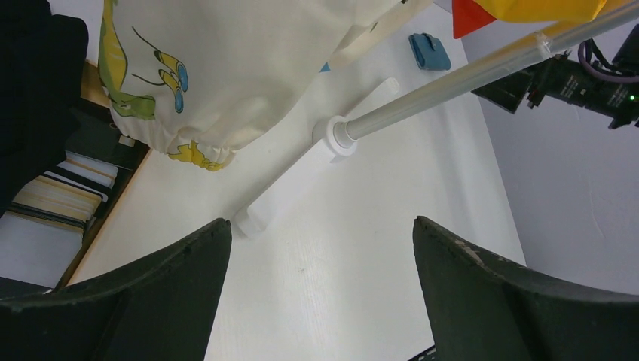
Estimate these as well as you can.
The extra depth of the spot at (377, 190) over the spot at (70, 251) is twenty-seven centimetres.
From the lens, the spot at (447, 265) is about ten centimetres away.
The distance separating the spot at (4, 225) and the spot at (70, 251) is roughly four centimetres.
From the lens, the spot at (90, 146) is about twenty-two centimetres away.
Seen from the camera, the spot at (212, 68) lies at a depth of twelve centimetres.
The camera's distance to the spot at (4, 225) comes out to nineteen centimetres.
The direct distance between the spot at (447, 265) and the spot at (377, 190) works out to thirty-seven centimetres.
